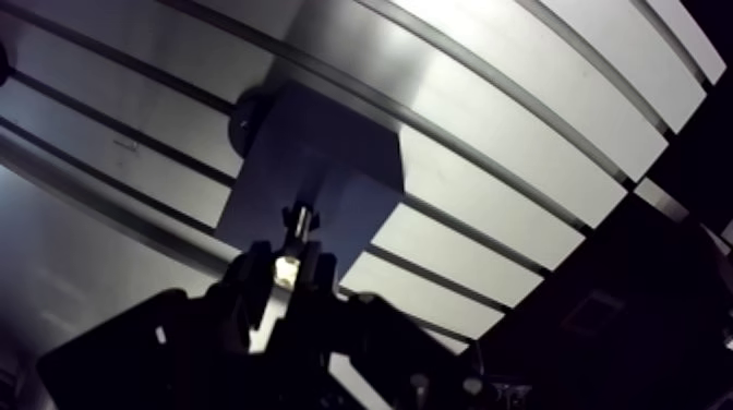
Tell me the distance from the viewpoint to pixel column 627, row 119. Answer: Approximately 23.5 cm.
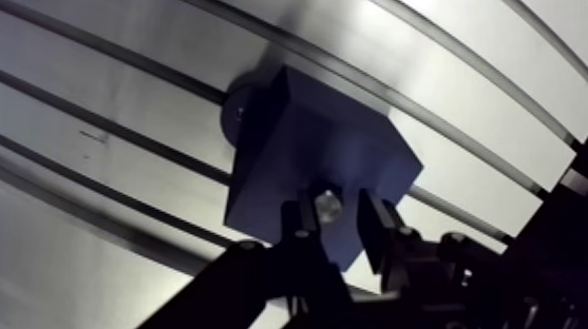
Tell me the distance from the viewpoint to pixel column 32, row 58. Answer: Approximately 22.0 cm.
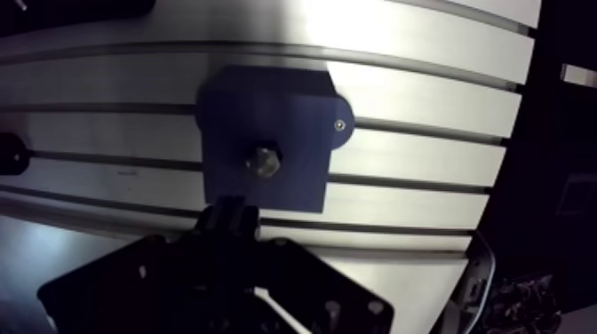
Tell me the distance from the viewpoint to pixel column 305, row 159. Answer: Approximately 19.4 cm.
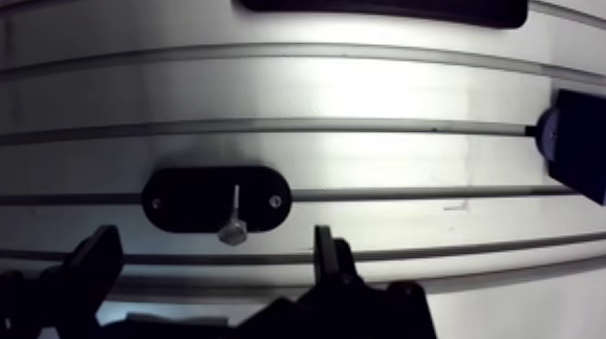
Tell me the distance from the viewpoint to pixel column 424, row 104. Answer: Approximately 26.9 cm.
